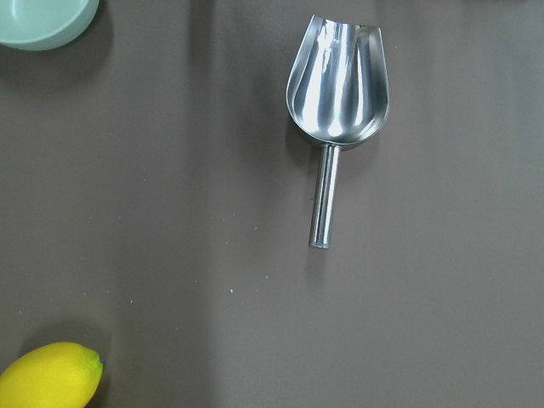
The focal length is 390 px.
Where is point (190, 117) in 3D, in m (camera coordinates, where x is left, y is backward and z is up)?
(0.083, -0.399, 0.086)

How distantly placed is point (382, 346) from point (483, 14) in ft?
1.20

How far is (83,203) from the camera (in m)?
0.39

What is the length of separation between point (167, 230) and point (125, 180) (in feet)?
0.21

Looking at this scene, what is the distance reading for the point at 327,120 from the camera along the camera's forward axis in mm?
380

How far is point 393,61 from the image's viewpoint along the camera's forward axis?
0.41 metres

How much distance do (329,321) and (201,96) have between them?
261 millimetres

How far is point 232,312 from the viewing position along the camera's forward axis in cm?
38.6

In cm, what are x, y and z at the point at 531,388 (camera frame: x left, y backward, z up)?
(-25.9, -39.0, -18.5)

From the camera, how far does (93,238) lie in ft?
1.27

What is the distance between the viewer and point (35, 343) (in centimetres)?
37.6

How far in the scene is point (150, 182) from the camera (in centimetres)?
39.2

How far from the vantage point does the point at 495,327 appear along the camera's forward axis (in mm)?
394

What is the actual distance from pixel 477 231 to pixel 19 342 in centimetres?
46.4

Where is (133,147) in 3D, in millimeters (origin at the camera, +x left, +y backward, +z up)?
(140, -395, 56)

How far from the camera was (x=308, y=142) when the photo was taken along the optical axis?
1.250 ft

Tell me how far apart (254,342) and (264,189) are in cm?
15.1

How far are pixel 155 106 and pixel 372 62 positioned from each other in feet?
0.72
